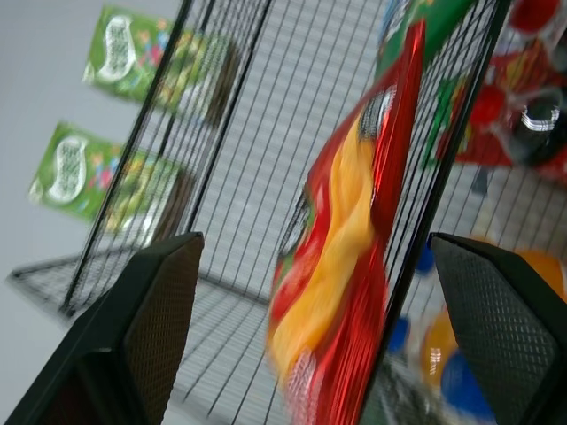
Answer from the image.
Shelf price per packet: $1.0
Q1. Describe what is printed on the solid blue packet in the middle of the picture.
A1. The packet in the middle is not solid blue; it is mainly red and yellow.

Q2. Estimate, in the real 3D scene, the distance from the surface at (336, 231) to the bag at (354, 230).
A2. The distance is about 0.4 inches.

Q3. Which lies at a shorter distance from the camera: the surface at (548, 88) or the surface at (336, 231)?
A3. The surface at (336, 231) is closer to the camera.

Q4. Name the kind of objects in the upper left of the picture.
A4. Green snack packages

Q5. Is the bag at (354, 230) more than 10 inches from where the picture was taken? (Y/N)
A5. N

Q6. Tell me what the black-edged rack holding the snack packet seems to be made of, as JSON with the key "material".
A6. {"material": "metal wire"}

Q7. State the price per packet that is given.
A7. $1.0 per packet

